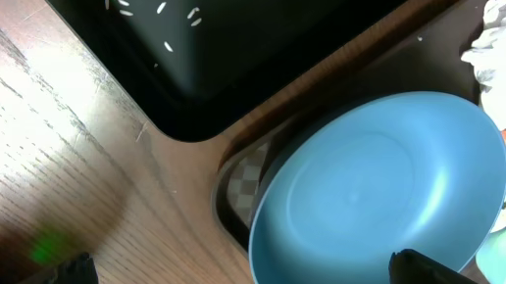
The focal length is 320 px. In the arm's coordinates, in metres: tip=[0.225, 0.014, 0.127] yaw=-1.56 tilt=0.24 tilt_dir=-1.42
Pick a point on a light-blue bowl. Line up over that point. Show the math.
Light-blue bowl: at (388, 185)
Going straight down, the gripper lands at: (200, 144)
Offset right in the image ≈ 0.160 m
Offset up in the image ≈ -0.063 m
Image right, in the arm's axes = (cos(yaw), sin(yaw)) = (cos(-1.56), sin(-1.56)) = (0.011, -1.000)
Image up, in the arm's axes = (-sin(yaw), cos(yaw)) = (1.000, 0.011)
Move = offset right × image right + offset up × image up = 0.160 × (0.011, -1.000) + (-0.063) × (1.000, 0.011) = (-0.061, -0.161) m
Goal = tip + move = (0.225, 0.014) + (-0.061, -0.161) = (0.164, -0.147) m
Length of the move = √((-0.061)² + (-0.161)²) = 0.172 m
Lined up before moving (within 0.02 m)? 0.172 ≥ 0.02, so no
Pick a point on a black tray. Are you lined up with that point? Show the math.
Black tray: at (198, 86)
Going straight down, the gripper lands at: (200, 144)
Offset right in the image ≈ 0.003 m
Offset up in the image ≈ 0.026 m
Image right, in the arm's axes = (cos(yaw), sin(yaw)) = (cos(-1.56), sin(-1.56)) = (0.011, -1.000)
Image up, in the arm's axes = (-sin(yaw), cos(yaw)) = (1.000, 0.011)
Move = offset right × image right + offset up × image up = 0.003 × (0.011, -1.000) + 0.026 × (1.000, 0.011) = (0.026, -0.003) m
Goal = tip + move = (0.225, 0.014) + (0.026, -0.003) = (0.251, 0.011) m
Length of the move = √(0.026² + (-0.003)²) = 0.026 m
Lined up (within 0.02 m)? 0.026 ≥ 0.02, so no
